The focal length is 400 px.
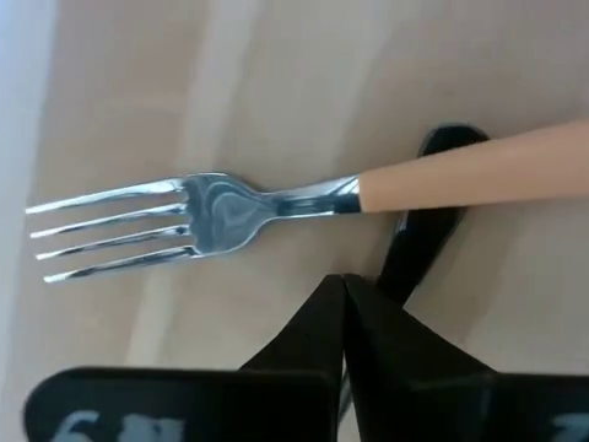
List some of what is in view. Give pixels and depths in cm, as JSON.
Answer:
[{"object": "spoon", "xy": [417, 240], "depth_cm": 9.8}, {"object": "fork", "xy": [313, 195], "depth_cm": 10.1}]

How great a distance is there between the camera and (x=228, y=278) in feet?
0.375

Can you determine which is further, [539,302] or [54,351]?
[54,351]

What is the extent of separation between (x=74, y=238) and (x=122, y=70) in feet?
0.175

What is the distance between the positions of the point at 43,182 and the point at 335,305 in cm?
9.9

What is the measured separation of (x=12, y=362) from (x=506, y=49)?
179mm

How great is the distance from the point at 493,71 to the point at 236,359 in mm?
104

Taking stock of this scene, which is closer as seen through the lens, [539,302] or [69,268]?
[539,302]

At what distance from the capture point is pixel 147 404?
0.118 ft

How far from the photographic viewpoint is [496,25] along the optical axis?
88mm

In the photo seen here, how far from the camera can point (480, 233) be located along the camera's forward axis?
0.312 feet

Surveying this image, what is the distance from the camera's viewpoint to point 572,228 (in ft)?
0.296

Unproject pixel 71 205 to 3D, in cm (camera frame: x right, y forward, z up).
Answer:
(-6.8, 12.2, 0.5)

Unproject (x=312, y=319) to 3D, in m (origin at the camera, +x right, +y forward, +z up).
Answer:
(0.003, 0.077, -0.019)

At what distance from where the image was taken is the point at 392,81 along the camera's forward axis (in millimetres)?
96

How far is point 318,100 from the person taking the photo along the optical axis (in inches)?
3.96

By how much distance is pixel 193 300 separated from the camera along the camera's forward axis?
0.390 feet

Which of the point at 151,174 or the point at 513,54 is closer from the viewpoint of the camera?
the point at 513,54
